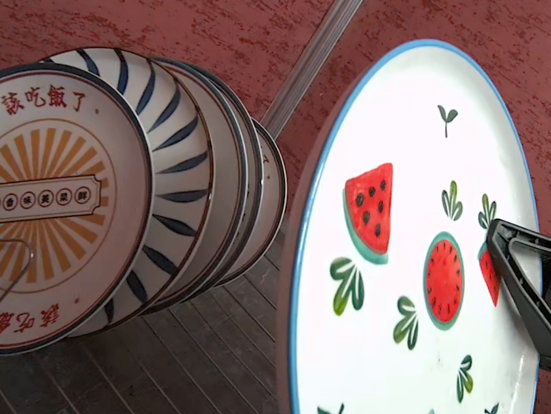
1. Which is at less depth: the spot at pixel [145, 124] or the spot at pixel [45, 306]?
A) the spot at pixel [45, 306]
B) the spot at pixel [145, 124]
A)
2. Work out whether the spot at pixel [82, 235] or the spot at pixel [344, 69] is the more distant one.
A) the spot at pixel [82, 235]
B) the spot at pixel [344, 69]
B)
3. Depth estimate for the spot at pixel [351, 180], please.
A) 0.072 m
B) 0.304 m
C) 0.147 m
C)
